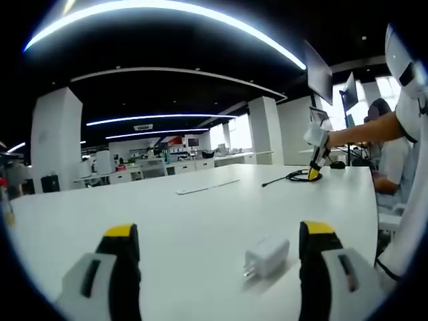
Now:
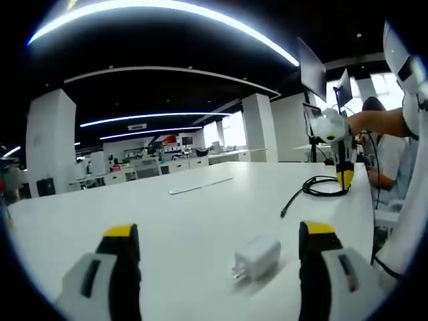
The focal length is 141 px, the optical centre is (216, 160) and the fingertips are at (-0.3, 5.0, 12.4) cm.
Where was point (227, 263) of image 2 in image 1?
[236, 262]
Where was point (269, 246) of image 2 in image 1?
[279, 245]
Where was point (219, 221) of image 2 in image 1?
[227, 222]
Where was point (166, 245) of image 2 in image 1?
[173, 243]
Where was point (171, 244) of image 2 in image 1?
[178, 243]
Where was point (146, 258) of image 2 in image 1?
[148, 258]
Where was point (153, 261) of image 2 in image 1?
[155, 260]
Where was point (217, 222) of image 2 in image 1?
[225, 222]
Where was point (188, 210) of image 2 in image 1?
[196, 211]
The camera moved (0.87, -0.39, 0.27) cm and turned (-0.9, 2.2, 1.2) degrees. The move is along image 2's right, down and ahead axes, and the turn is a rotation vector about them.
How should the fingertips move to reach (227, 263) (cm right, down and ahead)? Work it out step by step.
Same point in image 1: (236, 262)
Lens distortion: too large to triangulate
Depth by eye ≈ 14.7 cm
Right of the camera ≈ 1.3 cm
Down from the camera ≈ 13.5 cm
From the fingertips = (right, down, depth) - fingertips = (1.3, 13.5, 14.7) - (-0.3, 5.0, 12.4) = (1.6, 8.5, 2.3) cm
Between the fingers? no
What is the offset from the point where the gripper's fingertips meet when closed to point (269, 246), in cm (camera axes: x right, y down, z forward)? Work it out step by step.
Same point in image 1: (279, 245)
Lens distortion: too large to triangulate
Depth by eye ≈ 12.0 cm
Right of the camera ≈ 5.5 cm
Down from the camera ≈ 9.1 cm
From the fingertips = (right, down, depth) - fingertips = (5.5, 9.1, 12.0) - (-0.3, 5.0, 12.4) = (5.8, 4.1, -0.4) cm
Between the fingers? no
